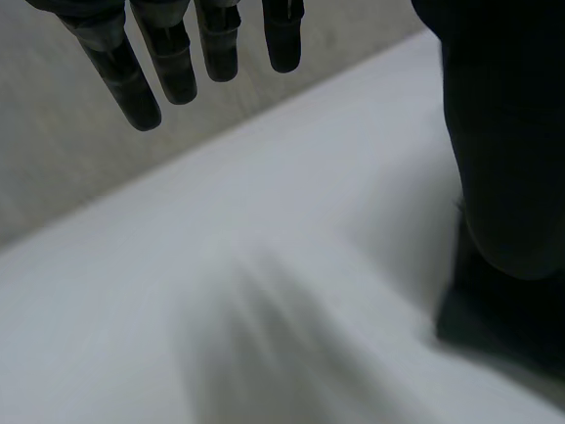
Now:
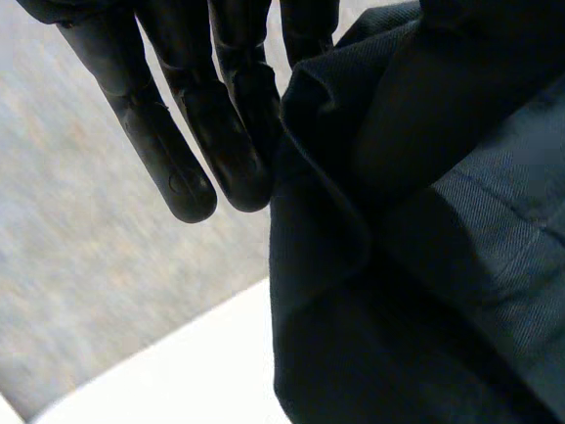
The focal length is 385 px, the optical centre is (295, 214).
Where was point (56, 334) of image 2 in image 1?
out of view
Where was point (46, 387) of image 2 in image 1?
out of view
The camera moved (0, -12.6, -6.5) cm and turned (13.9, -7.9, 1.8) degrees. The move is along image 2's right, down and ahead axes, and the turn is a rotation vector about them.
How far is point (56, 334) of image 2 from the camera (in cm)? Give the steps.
Same point in image 1: out of view, so can't triangulate
Depth by eye ~ 67.9 cm
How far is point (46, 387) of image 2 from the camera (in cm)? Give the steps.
Same point in image 1: out of view, so can't triangulate
Depth by eye ~ 68.6 cm
